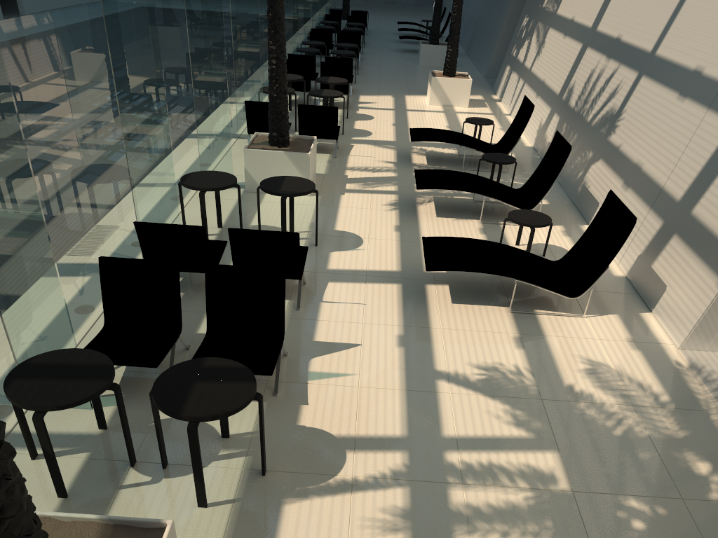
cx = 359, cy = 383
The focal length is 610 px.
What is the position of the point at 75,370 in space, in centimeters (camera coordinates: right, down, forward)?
(-192, -8, 414)

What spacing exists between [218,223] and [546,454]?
17.9ft

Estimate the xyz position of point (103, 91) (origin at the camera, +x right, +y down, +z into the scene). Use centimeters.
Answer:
(-248, -283, 594)

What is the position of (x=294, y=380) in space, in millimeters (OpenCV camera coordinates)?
(-583, -17, 5496)

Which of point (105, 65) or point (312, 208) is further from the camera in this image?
point (312, 208)

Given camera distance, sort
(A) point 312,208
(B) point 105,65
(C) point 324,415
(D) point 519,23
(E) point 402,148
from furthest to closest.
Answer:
(D) point 519,23 → (E) point 402,148 → (A) point 312,208 → (B) point 105,65 → (C) point 324,415

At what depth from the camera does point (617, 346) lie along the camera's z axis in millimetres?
6302

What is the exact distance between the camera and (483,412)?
5.28m

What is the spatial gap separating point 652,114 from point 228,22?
717cm

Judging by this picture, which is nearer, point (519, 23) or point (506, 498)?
point (506, 498)

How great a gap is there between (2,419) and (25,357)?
19.7 inches

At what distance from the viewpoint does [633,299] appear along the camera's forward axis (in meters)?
7.19

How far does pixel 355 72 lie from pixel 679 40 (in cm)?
1092

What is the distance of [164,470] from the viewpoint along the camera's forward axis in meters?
4.50

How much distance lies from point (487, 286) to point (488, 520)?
3.69m

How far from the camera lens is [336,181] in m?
10.1

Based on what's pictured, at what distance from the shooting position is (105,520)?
3286mm

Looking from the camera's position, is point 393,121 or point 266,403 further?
point 393,121

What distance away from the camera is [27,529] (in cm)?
233

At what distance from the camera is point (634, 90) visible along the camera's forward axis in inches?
344

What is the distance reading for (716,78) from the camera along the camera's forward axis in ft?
22.4

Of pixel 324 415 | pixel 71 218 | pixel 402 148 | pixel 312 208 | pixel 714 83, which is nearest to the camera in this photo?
pixel 324 415

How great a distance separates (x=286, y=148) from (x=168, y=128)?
10.6ft
